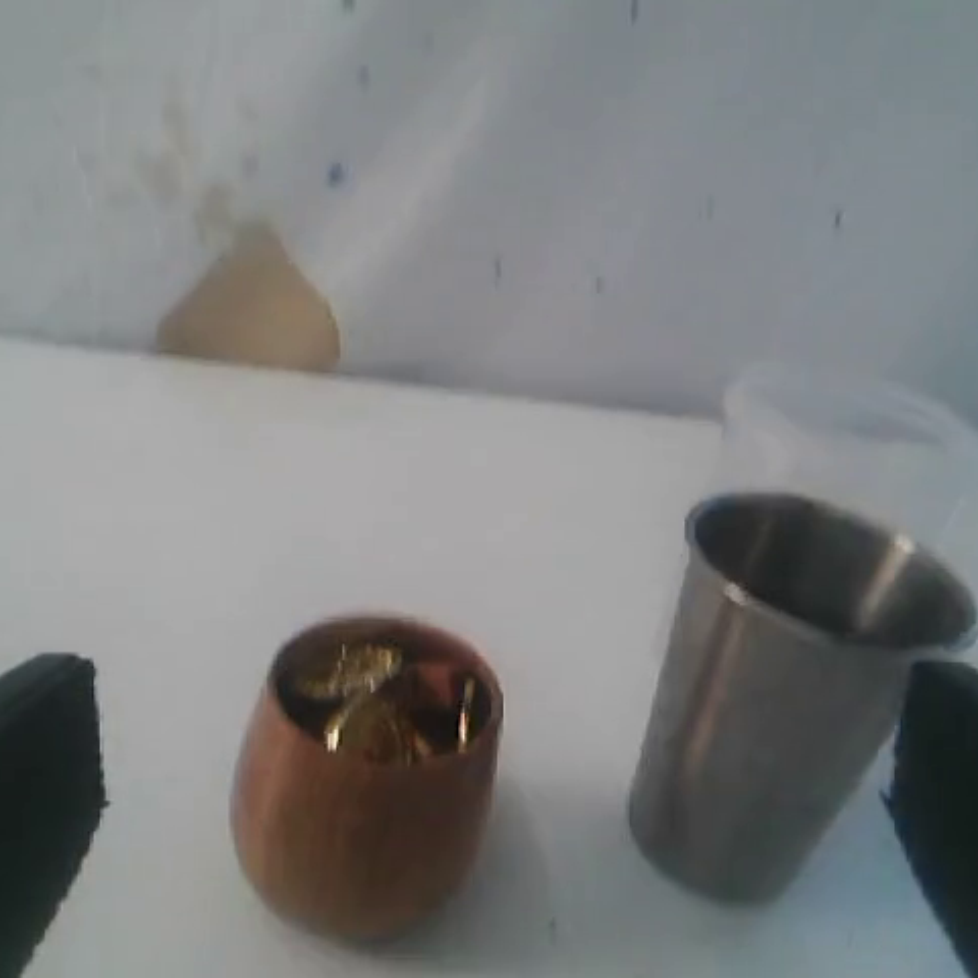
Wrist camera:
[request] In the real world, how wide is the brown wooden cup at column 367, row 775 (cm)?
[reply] 7.0 cm
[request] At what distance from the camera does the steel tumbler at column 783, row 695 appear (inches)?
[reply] 11.1 in
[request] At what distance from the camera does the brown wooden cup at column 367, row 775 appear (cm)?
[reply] 25.1 cm
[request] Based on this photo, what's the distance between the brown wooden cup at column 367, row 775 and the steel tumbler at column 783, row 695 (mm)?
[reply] 117 mm
